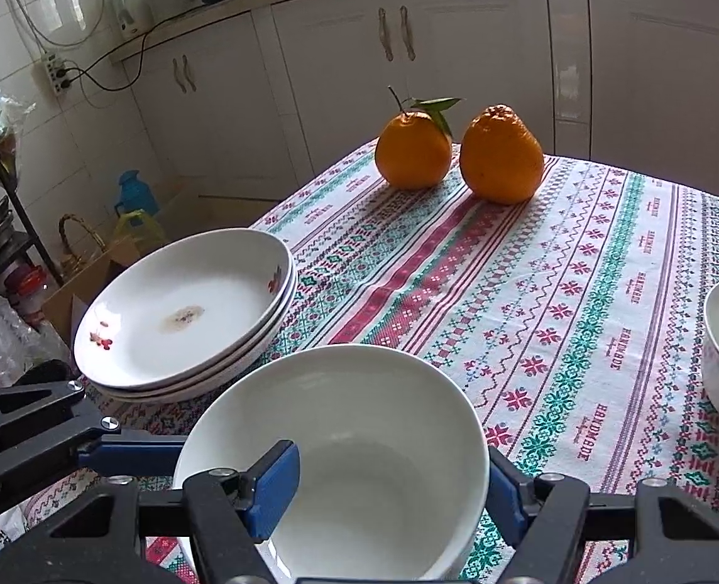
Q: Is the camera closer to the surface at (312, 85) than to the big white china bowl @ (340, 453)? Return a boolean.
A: False
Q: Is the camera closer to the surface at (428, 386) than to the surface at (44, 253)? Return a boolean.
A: True
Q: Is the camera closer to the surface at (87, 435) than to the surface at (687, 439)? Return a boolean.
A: True
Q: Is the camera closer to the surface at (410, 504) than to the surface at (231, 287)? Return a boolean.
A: True
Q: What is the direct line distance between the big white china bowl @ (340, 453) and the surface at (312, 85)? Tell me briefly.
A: It's about 1276 millimetres.
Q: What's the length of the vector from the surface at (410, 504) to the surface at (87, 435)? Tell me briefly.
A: Approximately 121 millimetres.
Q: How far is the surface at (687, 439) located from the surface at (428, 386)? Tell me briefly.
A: My estimate is 175 millimetres.
